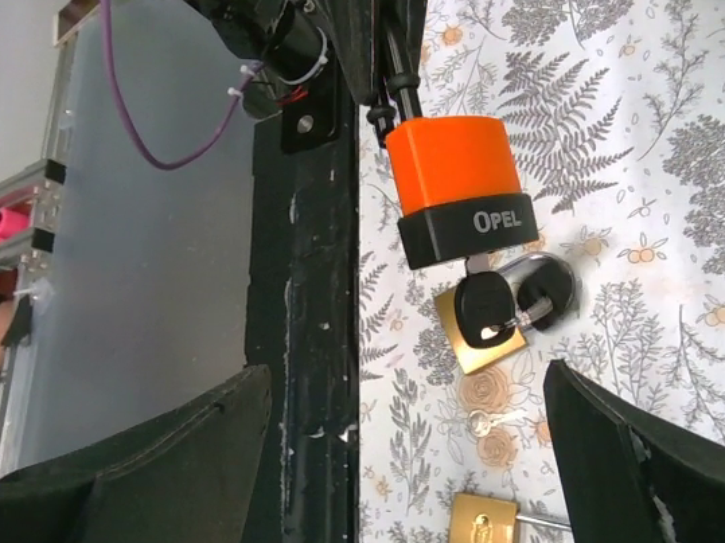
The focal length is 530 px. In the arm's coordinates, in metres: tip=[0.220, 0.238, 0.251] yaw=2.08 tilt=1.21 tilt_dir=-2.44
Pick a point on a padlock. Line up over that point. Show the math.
Padlock: at (483, 528)
Going straight down, the gripper lands at: (572, 429)
Gap right in the picture ≈ -0.061 m
Gap up in the picture ≈ -0.063 m
Picture right, in the arm's axes = (cos(yaw), sin(yaw)) = (cos(2.08), sin(2.08)) = (-0.487, 0.873)
Picture up, in the arm's axes = (-sin(yaw), cos(yaw)) = (-0.873, -0.487)
Move = gap right × picture right + gap up × picture up = -0.061 × (-0.487, 0.873) + (-0.063) × (-0.873, -0.487) = (0.085, -0.023) m
Goal = tip + move = (0.220, 0.238) + (0.085, -0.023) = (0.305, 0.215) m
Distance to move = √(0.085² + (-0.023)²) = 0.088 m
Lined up to begin with (within 0.02 m)? 0.088 ≥ 0.02, so no
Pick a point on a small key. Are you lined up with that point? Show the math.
Small key: at (483, 293)
Going straight down, the gripper lands at: (572, 429)
Gap right in the picture ≈ 0.019 m (as if seen from straight overhead; perspective puts the point's pixel left of the landing spot)
Gap up in the picture ≈ 0.025 m
Picture right, in the arm's axes = (cos(yaw), sin(yaw)) = (cos(2.08), sin(2.08)) = (-0.487, 0.873)
Picture up, in the arm's axes = (-sin(yaw), cos(yaw)) = (-0.873, -0.487)
Move = gap right × picture right + gap up × picture up = 0.019 × (-0.487, 0.873) + 0.025 × (-0.873, -0.487) = (-0.031, 0.004) m
Goal = tip + move = (0.220, 0.238) + (-0.031, 0.004) = (0.189, 0.242) m
Distance to move = √((-0.031)² + 0.004²) = 0.031 m
Lined up (within 0.02 m)? 0.031 ≥ 0.02, so no
